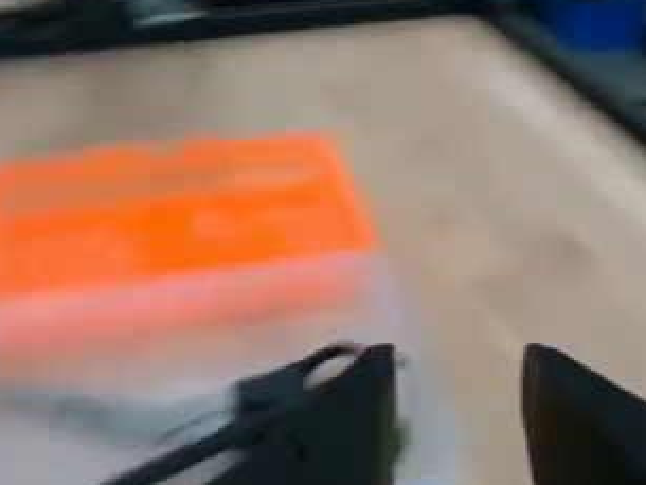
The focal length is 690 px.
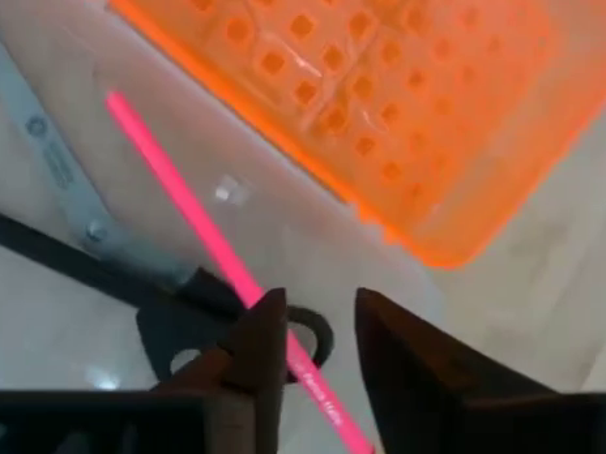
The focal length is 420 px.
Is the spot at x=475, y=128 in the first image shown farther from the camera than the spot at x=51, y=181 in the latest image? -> yes
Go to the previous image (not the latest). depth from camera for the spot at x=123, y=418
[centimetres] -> 32 cm
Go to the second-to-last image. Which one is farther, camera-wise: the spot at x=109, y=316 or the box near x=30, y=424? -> the spot at x=109, y=316
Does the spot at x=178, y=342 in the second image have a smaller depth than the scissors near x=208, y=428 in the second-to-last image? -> yes
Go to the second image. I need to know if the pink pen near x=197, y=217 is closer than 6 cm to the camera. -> no
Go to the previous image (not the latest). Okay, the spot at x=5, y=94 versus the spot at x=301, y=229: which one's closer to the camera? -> the spot at x=301, y=229
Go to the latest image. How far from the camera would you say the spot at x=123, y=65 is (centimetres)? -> 14 cm
